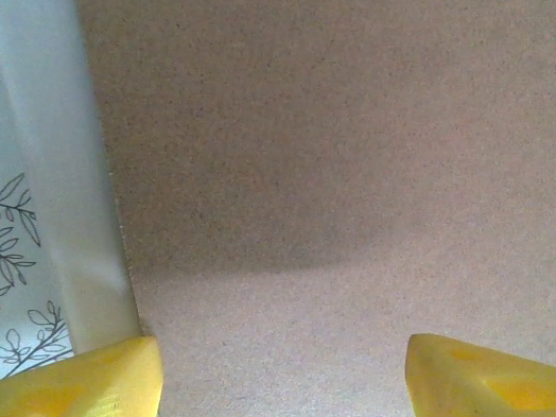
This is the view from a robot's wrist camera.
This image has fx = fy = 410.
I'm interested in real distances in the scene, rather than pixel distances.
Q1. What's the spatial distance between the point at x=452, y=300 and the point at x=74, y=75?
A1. About 11.4 cm.

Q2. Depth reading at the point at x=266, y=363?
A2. Approximately 11.4 cm.

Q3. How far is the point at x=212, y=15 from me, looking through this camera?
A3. It's 9.1 cm away.

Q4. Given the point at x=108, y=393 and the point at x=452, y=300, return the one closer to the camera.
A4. That would be the point at x=108, y=393.

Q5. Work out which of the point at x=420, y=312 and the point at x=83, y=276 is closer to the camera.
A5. The point at x=83, y=276.

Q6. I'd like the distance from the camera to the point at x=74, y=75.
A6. About 8.8 cm.

